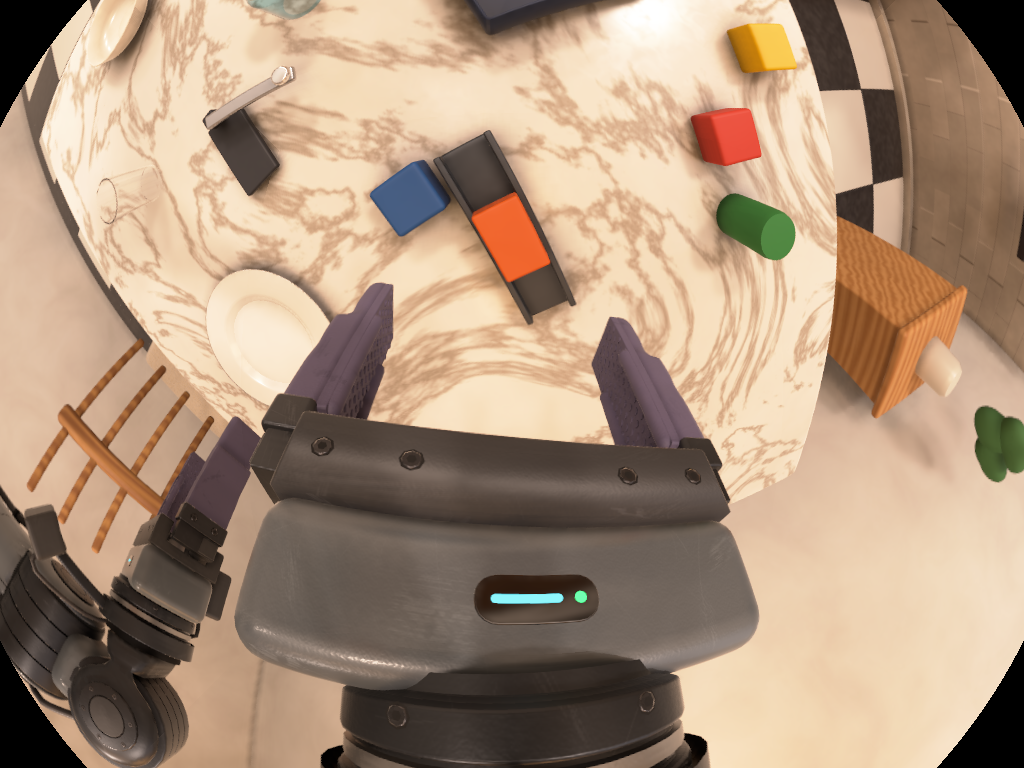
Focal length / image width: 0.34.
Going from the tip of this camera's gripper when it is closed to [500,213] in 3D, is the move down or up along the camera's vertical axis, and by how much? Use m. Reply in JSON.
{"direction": "up", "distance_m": 0.136}

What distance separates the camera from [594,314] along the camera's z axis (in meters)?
0.44

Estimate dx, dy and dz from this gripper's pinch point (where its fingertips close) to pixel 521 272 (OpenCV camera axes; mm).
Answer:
(15, -88, 190)

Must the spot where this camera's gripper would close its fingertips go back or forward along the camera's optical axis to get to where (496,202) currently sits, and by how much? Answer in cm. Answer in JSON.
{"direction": "forward", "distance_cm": 15.5}

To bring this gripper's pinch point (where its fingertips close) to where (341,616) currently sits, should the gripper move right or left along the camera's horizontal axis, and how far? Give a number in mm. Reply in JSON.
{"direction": "left", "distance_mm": 18}

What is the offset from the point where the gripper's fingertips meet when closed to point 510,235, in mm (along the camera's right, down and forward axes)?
(4, -119, 165)

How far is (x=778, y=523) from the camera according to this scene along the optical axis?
842mm

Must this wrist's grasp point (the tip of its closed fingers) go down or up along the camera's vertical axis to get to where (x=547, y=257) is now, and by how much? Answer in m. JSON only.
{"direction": "up", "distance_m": 0.102}

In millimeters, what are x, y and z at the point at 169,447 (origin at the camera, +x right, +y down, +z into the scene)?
(-2058, 382, 1318)

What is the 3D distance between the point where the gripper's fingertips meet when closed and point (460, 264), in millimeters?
274

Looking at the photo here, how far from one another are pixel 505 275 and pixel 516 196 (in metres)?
0.08

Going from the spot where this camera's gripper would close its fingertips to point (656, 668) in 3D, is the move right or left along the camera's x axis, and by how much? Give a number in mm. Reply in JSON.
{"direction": "right", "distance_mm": 28}

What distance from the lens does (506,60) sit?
24.2cm

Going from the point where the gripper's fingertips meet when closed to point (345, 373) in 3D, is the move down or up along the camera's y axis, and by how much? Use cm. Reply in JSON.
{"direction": "down", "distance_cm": 2.3}

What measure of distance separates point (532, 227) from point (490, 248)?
47 mm

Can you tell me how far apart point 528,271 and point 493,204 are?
0.08 metres

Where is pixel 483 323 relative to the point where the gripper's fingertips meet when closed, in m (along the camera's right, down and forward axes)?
(-0.032, -0.053, 0.295)

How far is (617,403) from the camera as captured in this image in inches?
5.22

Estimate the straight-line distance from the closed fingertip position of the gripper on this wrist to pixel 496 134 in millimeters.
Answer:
277

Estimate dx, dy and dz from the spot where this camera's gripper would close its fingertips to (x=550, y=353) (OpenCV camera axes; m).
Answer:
(0.059, -0.017, 0.329)
